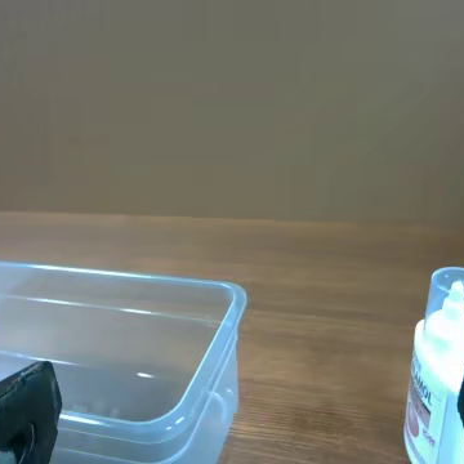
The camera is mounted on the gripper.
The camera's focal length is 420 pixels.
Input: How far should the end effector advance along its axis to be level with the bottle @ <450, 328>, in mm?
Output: Around 110 millimeters.
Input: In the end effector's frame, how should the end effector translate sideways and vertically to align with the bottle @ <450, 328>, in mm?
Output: Right: 96 millimeters, down: 69 millimeters.
